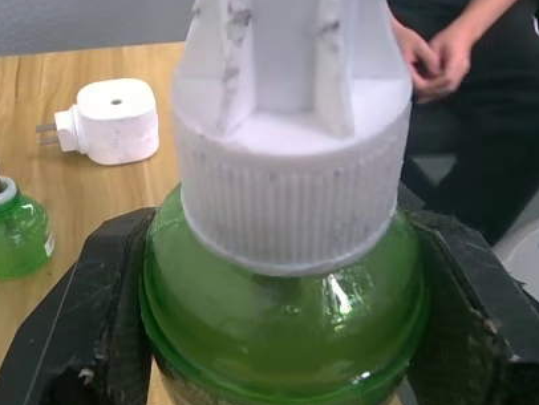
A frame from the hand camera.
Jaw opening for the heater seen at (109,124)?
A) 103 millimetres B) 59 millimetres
B
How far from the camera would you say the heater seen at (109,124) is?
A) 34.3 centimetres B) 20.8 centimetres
A
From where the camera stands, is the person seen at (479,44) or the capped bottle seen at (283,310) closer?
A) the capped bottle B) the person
A
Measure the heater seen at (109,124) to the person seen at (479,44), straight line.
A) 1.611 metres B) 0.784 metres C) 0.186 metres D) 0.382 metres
B
